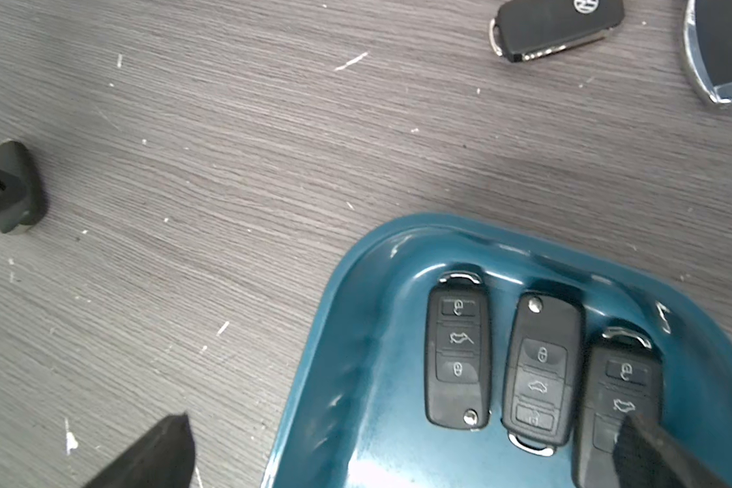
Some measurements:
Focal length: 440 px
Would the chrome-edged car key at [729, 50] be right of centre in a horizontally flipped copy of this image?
no
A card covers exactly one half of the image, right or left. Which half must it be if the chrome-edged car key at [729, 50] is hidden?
right
